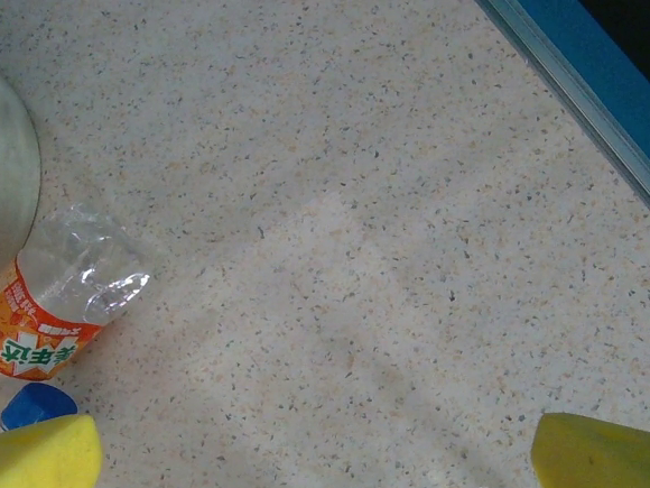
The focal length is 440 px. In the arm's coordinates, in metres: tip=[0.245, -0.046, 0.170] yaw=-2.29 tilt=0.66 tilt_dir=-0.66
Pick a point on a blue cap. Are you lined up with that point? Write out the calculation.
Blue cap: at (33, 406)
Where the gripper would land if lowered straight down: (326, 391)
Error right in the image ~ -0.143 m
Error up in the image ~ -0.005 m
Image right, in the arm's axes = (cos(yaw), sin(yaw)) = (cos(-2.29), sin(-2.29)) = (-0.659, -0.752)
Image up, in the arm's axes = (-sin(yaw), cos(yaw)) = (0.752, -0.659)
Move = error right * image right + error up * image up = -0.143 * (-0.659, -0.752) + (-0.005) * (0.752, -0.659) = (0.090, 0.111) m
New position = tip + move = (0.245, -0.046) + (0.090, 0.111) = (0.335, 0.065) m
Length of the move = sqrt(0.090**2 + 0.111**2) = 0.143 m
Lined up (within 0.02 m)? 0.143 >= 0.02, so no
